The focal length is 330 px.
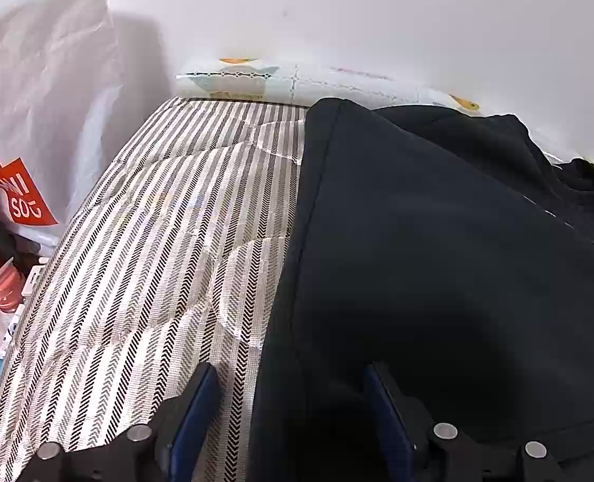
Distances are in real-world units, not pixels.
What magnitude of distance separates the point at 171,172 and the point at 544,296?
255mm

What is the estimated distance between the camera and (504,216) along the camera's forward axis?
188 millimetres

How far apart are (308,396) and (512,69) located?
38.0cm

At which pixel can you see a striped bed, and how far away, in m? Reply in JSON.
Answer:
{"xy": [149, 258], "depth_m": 0.161}

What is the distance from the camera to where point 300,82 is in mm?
284

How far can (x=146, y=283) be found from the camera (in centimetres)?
15.0

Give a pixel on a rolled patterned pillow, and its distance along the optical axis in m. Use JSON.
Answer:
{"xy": [296, 78], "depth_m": 0.284}

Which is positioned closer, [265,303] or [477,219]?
[265,303]

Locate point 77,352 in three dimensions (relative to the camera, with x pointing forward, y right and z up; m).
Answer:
(0.119, -0.103, -0.049)

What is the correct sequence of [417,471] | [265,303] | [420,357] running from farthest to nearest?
[265,303], [420,357], [417,471]

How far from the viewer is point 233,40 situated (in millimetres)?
287

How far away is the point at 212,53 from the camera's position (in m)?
0.297

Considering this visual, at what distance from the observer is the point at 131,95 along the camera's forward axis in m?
0.285

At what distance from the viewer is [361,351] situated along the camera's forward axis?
0.122 m

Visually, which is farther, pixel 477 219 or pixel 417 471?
pixel 477 219

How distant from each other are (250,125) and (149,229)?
0.139 m

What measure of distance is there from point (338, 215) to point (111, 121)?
0.260m

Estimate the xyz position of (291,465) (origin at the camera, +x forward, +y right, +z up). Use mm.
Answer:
(91, -2, -77)

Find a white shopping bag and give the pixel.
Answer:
[31,95]

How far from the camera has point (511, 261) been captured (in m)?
0.163
